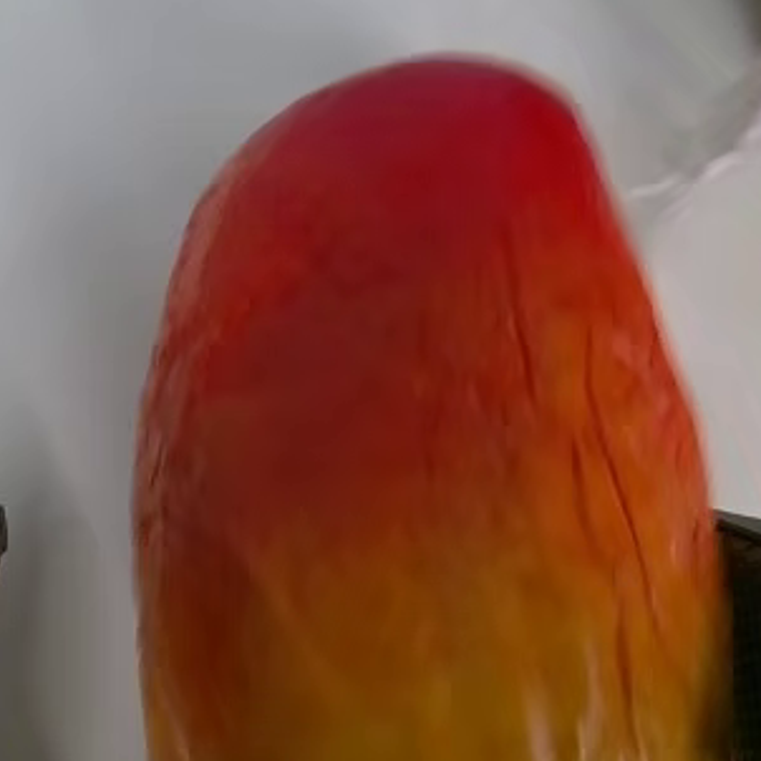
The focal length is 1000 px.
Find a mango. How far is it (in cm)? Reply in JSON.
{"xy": [427, 593], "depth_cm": 6.5}
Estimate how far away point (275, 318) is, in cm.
7.7
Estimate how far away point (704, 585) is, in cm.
7.4
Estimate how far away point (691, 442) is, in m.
0.079
